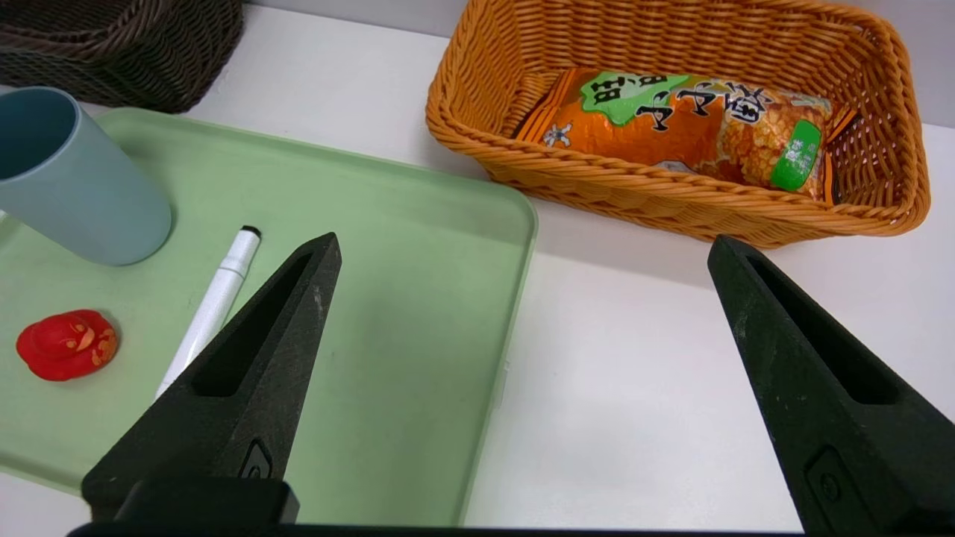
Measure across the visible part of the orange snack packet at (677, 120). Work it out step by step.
Actual span ≈ 19.6 cm
Edges: (548, 94), (827, 151)
Span in the image = sqrt((827 - 548)^2 + (151 - 94)^2) = 285 px
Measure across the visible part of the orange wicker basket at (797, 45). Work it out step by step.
Actual span ≈ 29.8 cm
Edges: (427, 123), (920, 123)
Span in the image = 920 - 427 = 493 px
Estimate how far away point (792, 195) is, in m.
0.265
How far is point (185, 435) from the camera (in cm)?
6.5
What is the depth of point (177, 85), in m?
0.390
